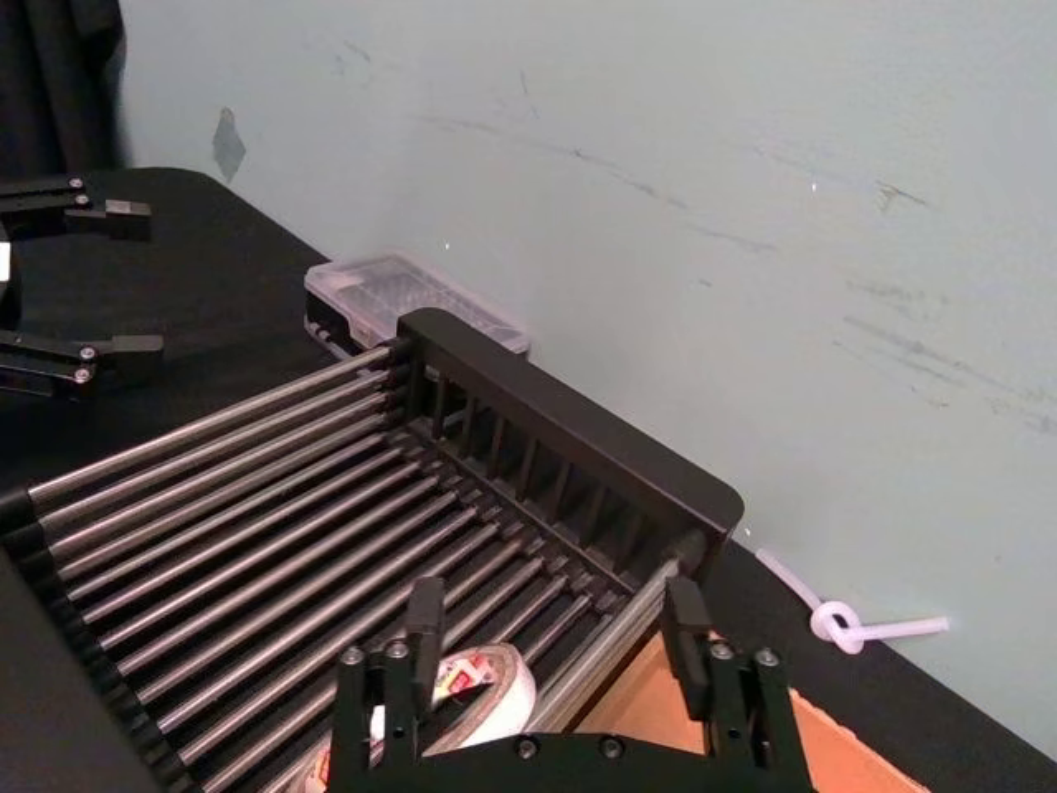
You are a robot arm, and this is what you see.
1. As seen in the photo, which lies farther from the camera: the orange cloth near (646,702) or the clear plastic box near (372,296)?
The clear plastic box, by depth.
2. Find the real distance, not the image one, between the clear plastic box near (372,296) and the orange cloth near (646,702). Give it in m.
Estimated: 0.319 m.
